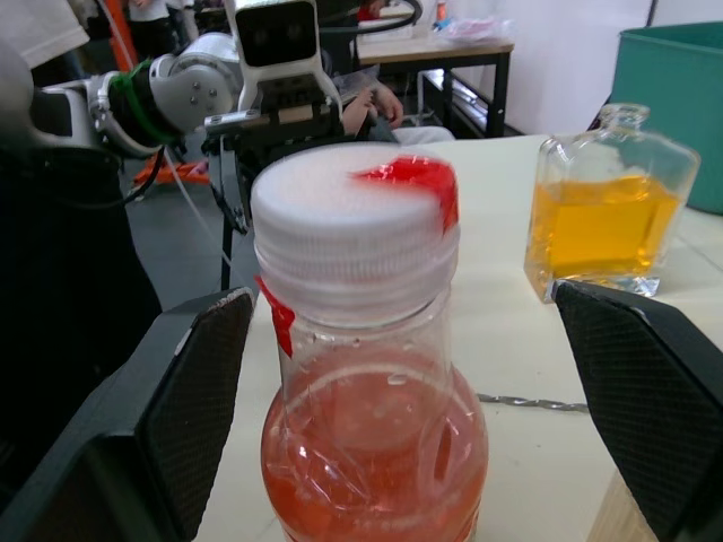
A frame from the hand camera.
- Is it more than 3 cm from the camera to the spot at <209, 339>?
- Yes.
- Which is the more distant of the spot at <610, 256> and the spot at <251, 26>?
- The spot at <610, 256>, it's more distant.
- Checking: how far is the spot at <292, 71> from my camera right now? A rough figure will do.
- I'd estimate 23 cm.
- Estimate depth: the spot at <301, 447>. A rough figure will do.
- Approximately 10 cm.
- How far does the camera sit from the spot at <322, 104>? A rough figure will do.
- About 24 cm.
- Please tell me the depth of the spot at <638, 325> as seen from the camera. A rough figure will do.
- The camera is 7 cm from the spot at <638, 325>.
